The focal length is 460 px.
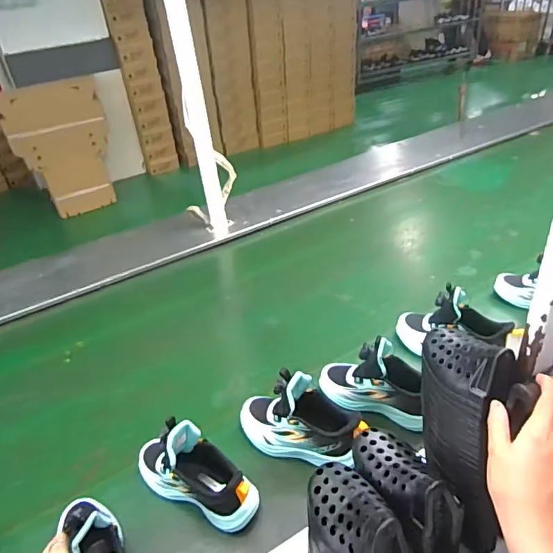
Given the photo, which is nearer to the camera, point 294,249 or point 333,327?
point 333,327

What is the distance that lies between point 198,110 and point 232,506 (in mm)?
875

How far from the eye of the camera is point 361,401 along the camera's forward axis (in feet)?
2.453

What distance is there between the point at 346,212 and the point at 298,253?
20.6cm

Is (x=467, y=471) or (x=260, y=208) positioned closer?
(x=467, y=471)

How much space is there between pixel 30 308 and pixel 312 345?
64.6 cm

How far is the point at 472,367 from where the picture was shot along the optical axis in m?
0.509

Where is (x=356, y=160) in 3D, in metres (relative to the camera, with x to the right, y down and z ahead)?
(0.295, -0.428, 1.681)

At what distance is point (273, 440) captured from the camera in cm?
68.2

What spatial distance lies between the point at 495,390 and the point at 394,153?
4.470 ft

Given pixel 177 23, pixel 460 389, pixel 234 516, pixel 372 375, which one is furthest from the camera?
pixel 177 23

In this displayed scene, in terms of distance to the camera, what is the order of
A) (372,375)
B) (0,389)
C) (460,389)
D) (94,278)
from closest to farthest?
1. (460,389)
2. (372,375)
3. (0,389)
4. (94,278)

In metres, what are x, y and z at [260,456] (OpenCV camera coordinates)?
(-0.025, 0.270, 0.687)

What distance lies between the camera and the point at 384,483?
490 millimetres

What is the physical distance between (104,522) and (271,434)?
0.248 m

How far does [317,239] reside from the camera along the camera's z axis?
3.956 ft

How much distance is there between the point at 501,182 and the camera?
1310 millimetres

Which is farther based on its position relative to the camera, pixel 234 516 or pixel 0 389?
pixel 0 389

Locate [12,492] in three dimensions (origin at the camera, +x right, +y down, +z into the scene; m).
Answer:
(-0.397, 0.326, 0.690)

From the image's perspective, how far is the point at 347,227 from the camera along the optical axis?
1226 millimetres

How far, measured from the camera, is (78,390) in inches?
33.18

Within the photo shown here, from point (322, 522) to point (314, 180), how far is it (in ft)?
3.828

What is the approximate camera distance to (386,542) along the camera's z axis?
41.9cm
